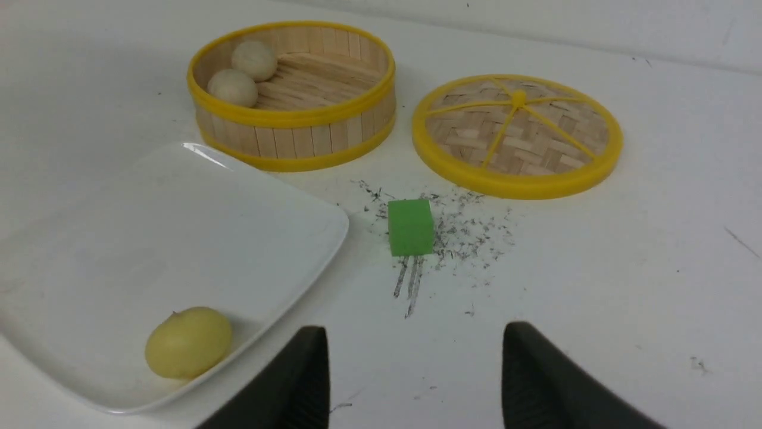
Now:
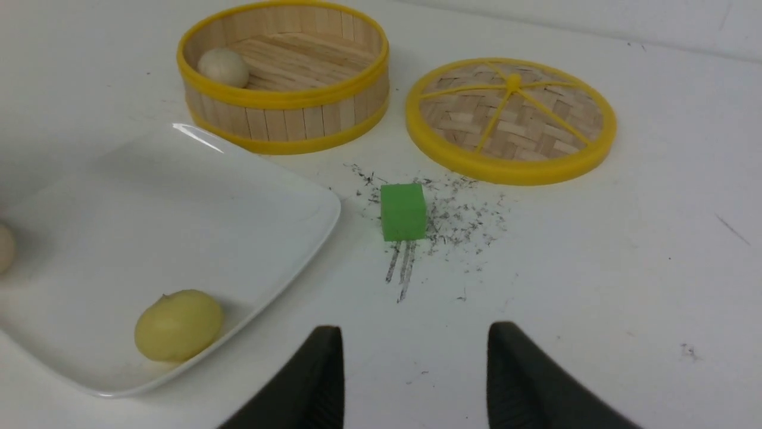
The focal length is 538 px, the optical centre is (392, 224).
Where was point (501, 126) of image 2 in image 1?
[507, 141]
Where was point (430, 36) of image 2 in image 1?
[436, 54]
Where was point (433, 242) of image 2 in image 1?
[441, 256]
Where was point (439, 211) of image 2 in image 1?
[446, 226]
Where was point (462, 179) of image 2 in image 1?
[468, 193]
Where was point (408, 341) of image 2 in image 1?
[416, 356]
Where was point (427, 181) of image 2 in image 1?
[434, 196]
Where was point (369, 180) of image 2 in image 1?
[376, 196]
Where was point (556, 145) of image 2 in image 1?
[562, 160]
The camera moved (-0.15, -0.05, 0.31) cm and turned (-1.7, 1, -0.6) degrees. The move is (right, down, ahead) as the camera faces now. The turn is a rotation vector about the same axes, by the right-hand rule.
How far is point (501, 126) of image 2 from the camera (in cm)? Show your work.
Match in image 1: (507, 141)
Lens distortion: small
With the camera's turn undone = (507, 141) rotated by (1.7, -1, 0.6) degrees = (499, 126)
Parallax in x = 499 − 501 = -2 px, too small to triangulate
Depth ≈ 53.4 cm
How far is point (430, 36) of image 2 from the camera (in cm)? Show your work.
Match in image 1: (436, 54)
Lens distortion: small
With the camera's turn undone = (436, 54) rotated by (1.7, -1, 0.6) degrees = (429, 37)
Parallax in x = 429 − 430 = -1 px, too small to triangulate
Depth ≈ 73.7 cm
